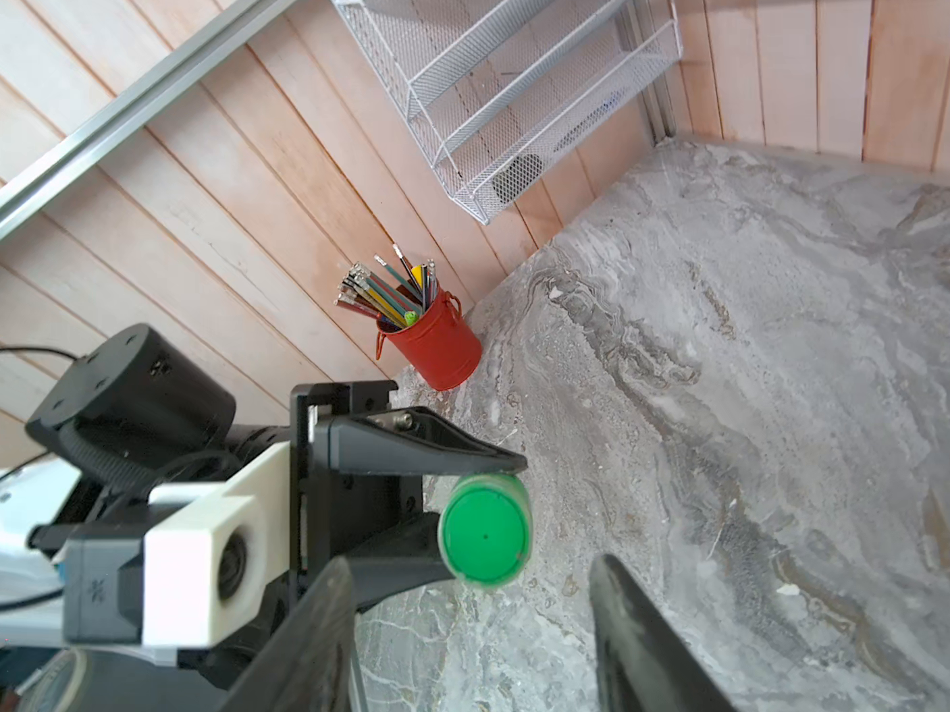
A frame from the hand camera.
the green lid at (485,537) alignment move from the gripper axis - right by 0.2 cm / down by 4.5 cm
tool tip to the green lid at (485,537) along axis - 4.9 cm
